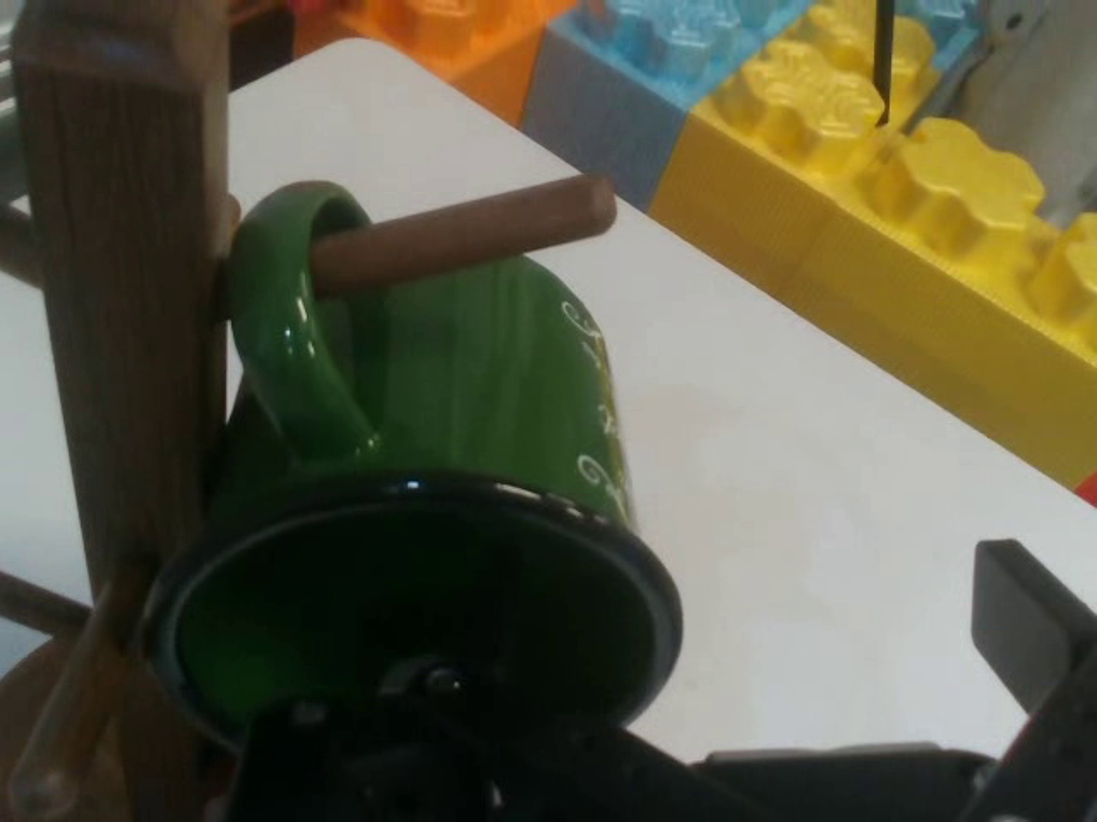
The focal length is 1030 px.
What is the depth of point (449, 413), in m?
0.175
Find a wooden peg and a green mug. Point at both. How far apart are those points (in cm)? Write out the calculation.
Wooden peg: at (47, 778), depth ≈ 15.1 cm
Green mug: at (420, 509), depth ≈ 16.2 cm
Offset in the image plane ≈ 6.5 cm
Depth offset = 16.2 - 15.1 = 1.1 cm
Total distance = sqrt(offset in the image plane^2 + depth offset^2) = sqrt(6.5^2 + 1.1^2) = 6.6 cm
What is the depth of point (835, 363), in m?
0.614
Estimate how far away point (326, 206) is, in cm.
17.4
